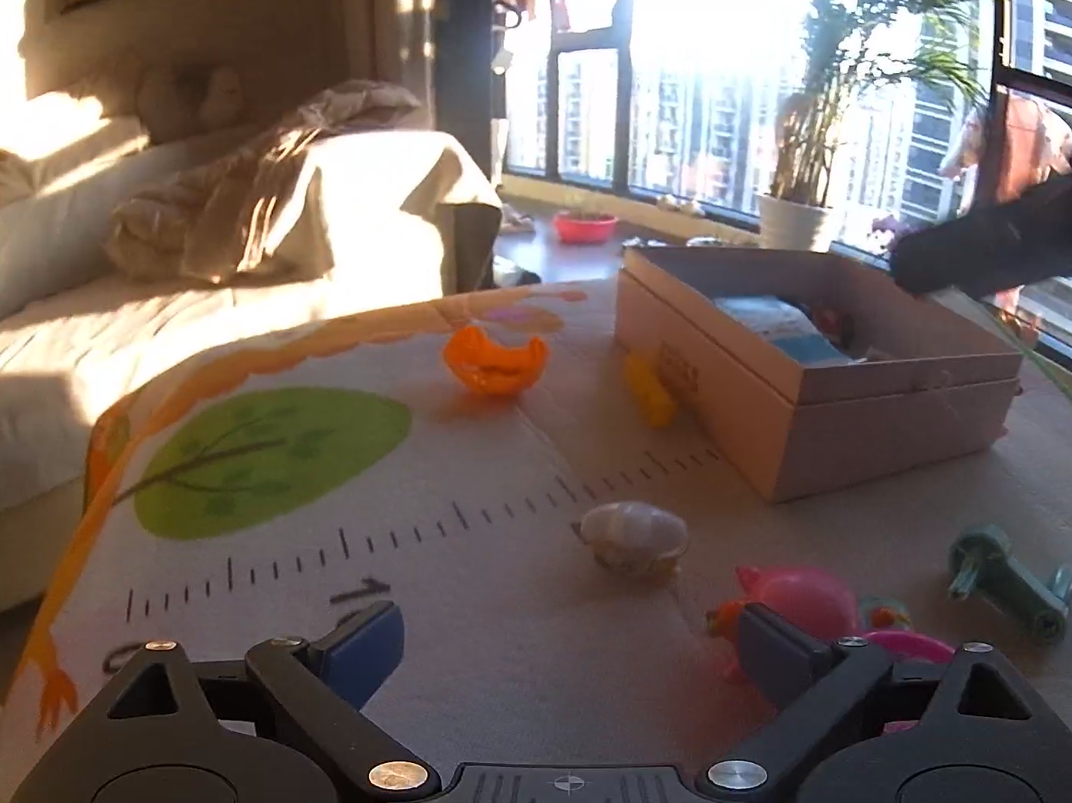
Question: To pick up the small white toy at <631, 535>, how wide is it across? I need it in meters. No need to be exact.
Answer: 0.03 meters.

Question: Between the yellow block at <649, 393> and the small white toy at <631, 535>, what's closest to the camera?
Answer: The small white toy.

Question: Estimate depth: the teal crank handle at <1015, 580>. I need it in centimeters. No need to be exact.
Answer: 18 centimeters.

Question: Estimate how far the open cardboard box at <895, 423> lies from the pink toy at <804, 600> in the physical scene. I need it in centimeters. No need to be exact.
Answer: 14 centimeters.

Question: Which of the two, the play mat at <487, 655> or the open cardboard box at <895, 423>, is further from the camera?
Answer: The open cardboard box.

